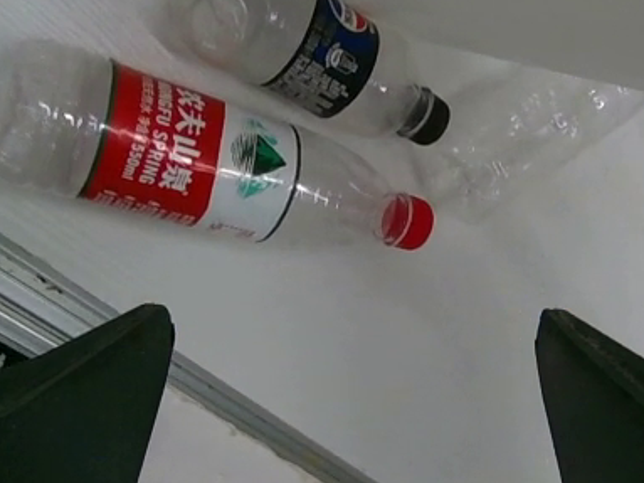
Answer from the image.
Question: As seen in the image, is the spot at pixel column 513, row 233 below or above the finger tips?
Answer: above

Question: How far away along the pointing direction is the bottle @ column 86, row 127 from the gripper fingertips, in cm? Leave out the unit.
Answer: 12.3

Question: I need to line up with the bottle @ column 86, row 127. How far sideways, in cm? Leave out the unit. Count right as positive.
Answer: -11.2

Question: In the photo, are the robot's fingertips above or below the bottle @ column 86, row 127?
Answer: below

